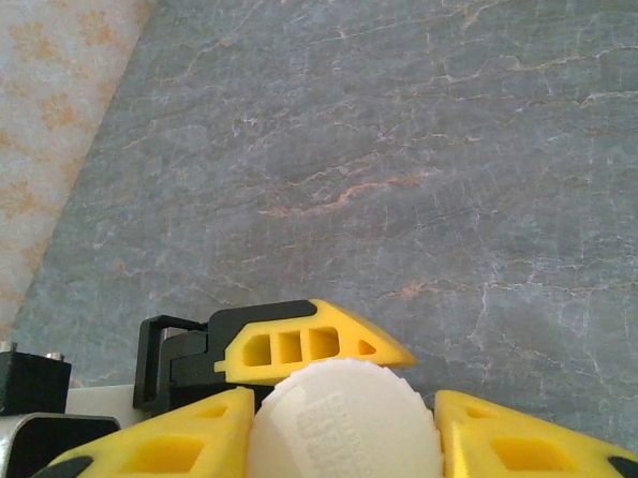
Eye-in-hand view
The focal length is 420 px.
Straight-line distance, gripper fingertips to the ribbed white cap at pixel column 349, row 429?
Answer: It's 0.4 inches.
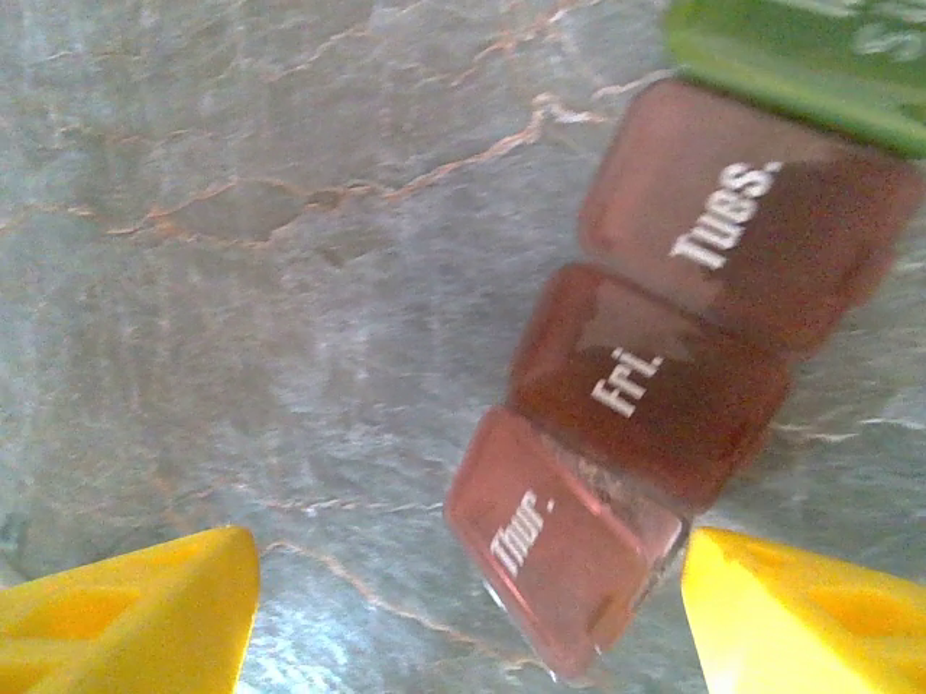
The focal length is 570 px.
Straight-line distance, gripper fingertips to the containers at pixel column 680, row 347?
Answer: It's 1.9 inches.
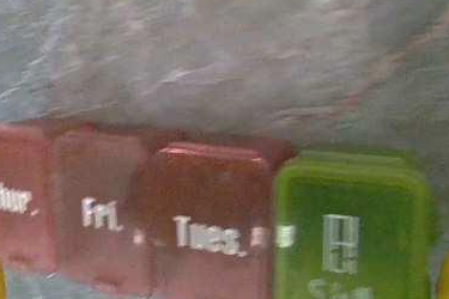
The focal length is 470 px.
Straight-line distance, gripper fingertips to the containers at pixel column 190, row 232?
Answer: It's 0.5 inches.
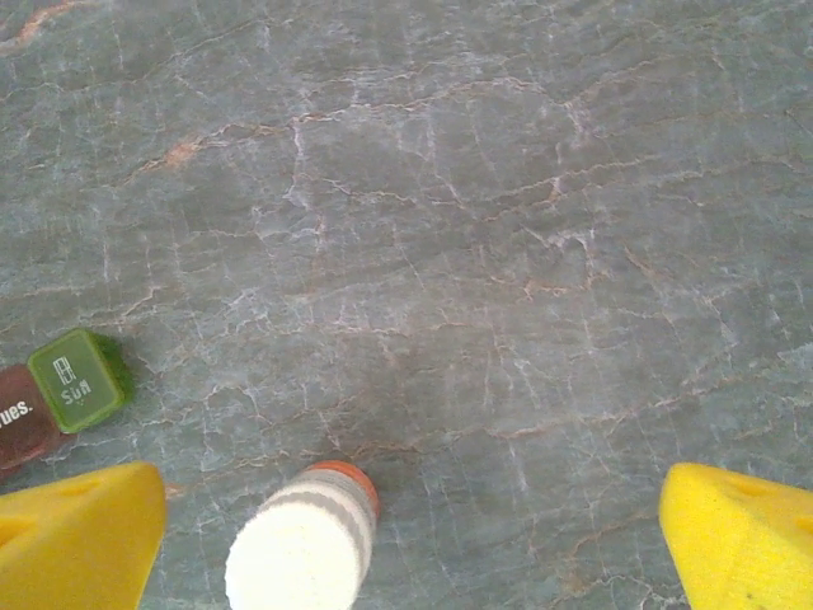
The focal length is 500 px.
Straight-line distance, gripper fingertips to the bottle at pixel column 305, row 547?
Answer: It's 3.0 inches.
